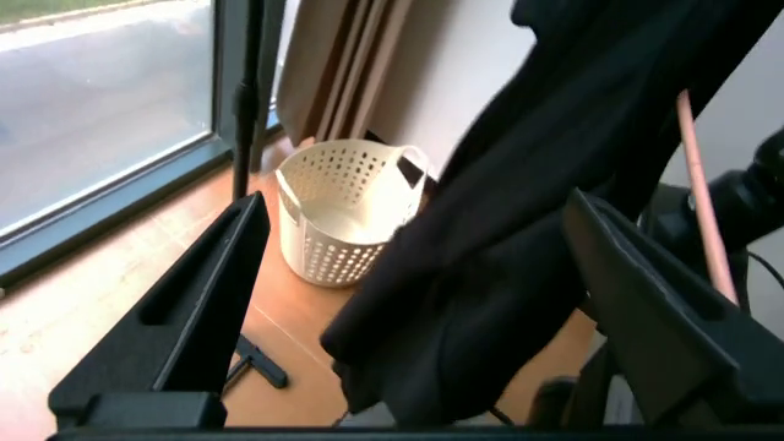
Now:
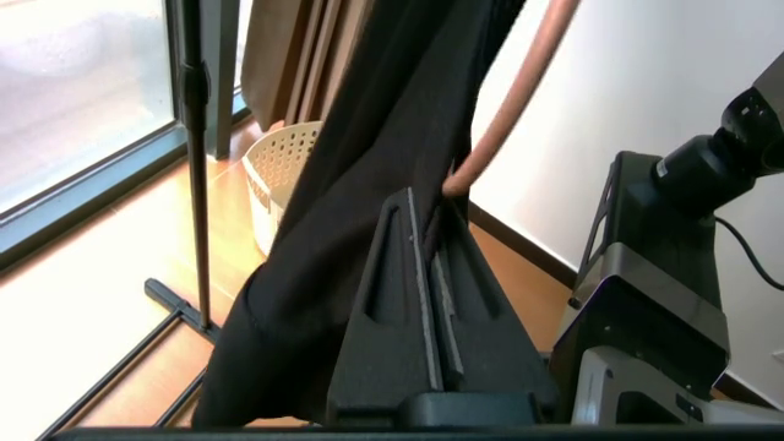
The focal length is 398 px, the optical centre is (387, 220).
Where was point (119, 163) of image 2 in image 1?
[156, 171]
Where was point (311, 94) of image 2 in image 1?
[343, 113]
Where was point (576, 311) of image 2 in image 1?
[603, 337]
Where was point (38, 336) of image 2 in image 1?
[72, 332]
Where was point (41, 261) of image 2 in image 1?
[79, 261]
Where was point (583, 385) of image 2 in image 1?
[613, 410]
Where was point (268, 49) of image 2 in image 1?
[305, 69]
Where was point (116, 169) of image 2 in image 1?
[154, 177]
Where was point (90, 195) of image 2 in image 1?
[128, 200]
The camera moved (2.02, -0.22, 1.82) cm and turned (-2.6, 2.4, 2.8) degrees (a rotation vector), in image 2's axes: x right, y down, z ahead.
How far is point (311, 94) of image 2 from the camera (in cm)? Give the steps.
Same point in image 1: (343, 113)
Lens distortion: small
Without the rotation = (343, 113) rotated by (2.6, -2.4, -2.8) degrees = (320, 95)
Disparity in x = 320 − 311 = 9 px, too small to triangulate
Depth by eye ≈ 124.4 cm
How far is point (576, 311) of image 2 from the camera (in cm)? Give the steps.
Same point in image 1: (603, 337)
Lens distortion: small
Without the rotation = (603, 337) rotated by (2.6, -2.4, -2.8) degrees = (584, 305)
Disparity in x = 584 − 576 = 8 px, too small to triangulate
Depth by eye ≈ 41.0 cm
